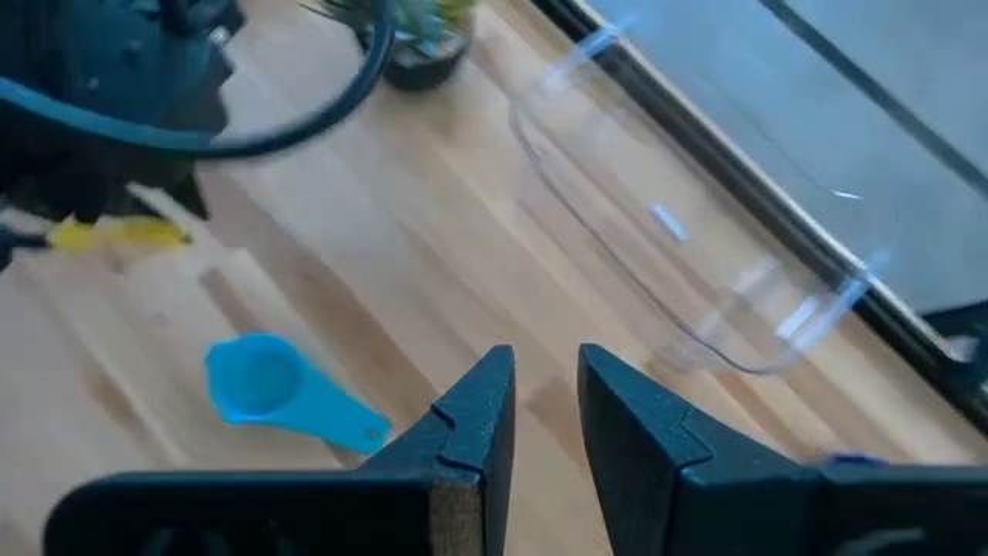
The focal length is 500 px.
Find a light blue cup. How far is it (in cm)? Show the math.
Position in the image: (272, 391)
Edge pixels: (208, 368), (361, 404)
Apparent size = sqrt((361 - 208)^2 + (404 - 368)^2) = 157 px
Actual size ≈ 10.9 cm
Distance from the camera = focal length * actual size / apparent size = 500 * 10.9 / 157 = 34.7 cm
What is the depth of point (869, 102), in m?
1.62
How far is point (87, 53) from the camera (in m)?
0.17
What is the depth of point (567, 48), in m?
0.49
